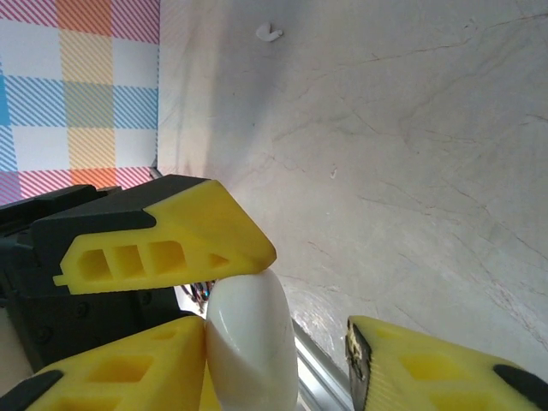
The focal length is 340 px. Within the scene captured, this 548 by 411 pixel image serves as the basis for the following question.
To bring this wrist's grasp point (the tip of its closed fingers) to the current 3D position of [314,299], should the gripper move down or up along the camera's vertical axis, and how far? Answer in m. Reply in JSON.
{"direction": "down", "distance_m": 0.052}

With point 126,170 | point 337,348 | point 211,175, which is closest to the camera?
point 337,348

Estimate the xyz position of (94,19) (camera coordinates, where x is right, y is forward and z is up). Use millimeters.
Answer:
(-323, 614, 345)

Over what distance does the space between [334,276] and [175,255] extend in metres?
0.212

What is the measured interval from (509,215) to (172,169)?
0.565 m

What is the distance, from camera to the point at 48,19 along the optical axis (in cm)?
58.0

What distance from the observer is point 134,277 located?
0.330 ft

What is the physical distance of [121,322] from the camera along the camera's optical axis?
0.148m

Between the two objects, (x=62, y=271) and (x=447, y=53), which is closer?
(x=62, y=271)

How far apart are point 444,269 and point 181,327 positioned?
18.1 centimetres

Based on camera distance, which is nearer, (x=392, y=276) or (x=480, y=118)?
(x=480, y=118)

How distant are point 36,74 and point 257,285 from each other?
27.89 inches

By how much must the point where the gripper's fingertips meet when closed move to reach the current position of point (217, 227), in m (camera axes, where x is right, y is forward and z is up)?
(-0.016, 0.003, 0.029)

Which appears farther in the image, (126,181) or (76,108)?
(126,181)

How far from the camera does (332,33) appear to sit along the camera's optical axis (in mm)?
266

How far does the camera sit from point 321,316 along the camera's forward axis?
311 millimetres

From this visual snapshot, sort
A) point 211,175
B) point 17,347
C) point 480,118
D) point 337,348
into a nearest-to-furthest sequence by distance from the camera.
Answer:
point 17,347, point 480,118, point 337,348, point 211,175

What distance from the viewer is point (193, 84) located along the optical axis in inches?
20.32

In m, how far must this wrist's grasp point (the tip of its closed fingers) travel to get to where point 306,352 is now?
0.267

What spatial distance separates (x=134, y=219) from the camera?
0.093 m

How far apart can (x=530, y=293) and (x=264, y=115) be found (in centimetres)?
27.4

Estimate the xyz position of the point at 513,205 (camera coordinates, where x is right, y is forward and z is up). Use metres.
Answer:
(0.126, 0.173, 0.001)

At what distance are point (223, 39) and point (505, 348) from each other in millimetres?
418

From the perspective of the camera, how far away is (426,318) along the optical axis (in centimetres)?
22.1

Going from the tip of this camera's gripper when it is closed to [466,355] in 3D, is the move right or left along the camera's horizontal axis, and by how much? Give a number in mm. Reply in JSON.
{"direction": "right", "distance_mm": 38}

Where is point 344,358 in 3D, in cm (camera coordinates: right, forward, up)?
(6.5, 29.1, -13.2)

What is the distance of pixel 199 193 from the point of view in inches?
4.04
